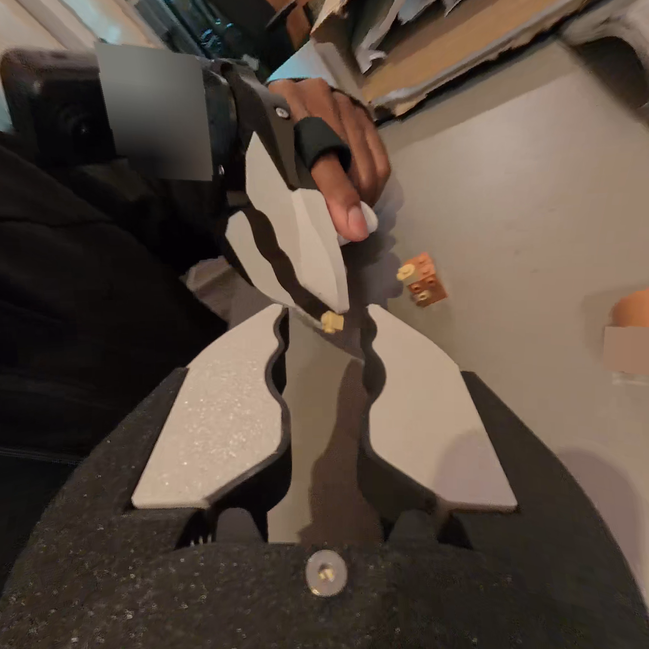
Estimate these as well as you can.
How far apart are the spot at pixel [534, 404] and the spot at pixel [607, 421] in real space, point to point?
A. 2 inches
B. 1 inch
B.

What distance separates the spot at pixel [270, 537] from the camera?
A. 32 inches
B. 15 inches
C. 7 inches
C.

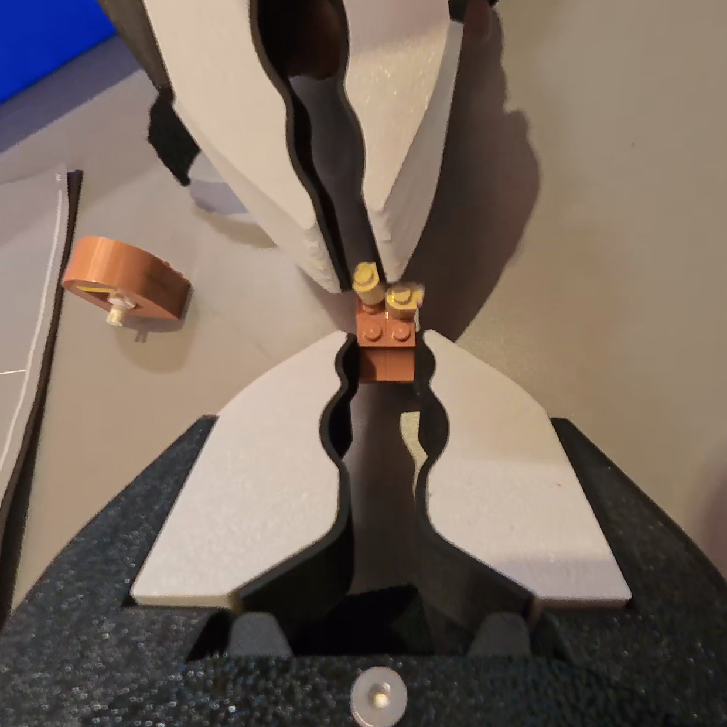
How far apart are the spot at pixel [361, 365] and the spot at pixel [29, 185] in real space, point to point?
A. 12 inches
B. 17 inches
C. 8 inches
C.

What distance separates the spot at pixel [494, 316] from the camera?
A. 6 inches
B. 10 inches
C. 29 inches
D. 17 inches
A.

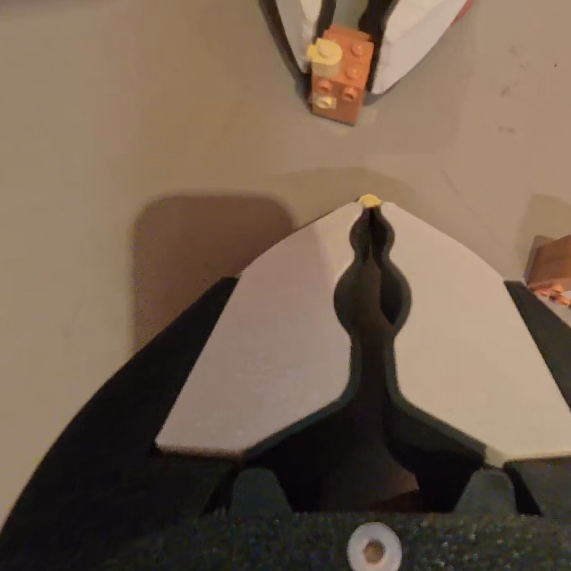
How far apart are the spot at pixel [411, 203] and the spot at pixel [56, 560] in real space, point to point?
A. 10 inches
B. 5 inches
B.

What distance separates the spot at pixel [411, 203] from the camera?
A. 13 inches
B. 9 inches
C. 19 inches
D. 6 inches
D.

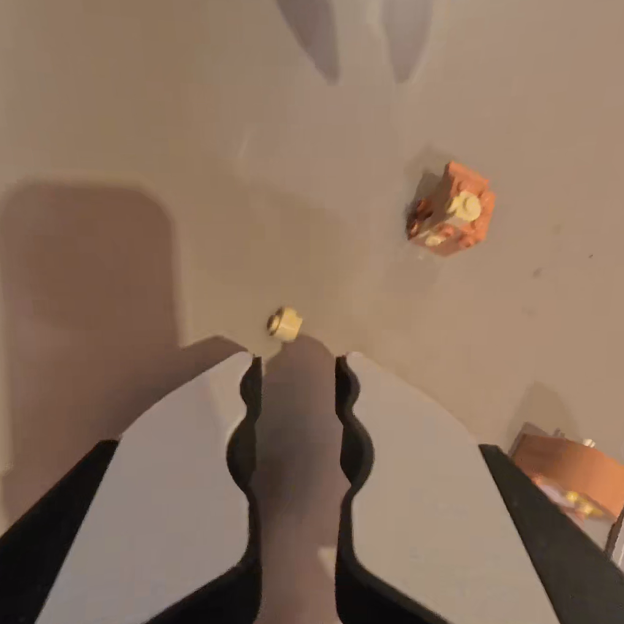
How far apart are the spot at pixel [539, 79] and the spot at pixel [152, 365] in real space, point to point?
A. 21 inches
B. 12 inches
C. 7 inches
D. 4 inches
C.

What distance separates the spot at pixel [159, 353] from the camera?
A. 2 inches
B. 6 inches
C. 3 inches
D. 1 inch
B.

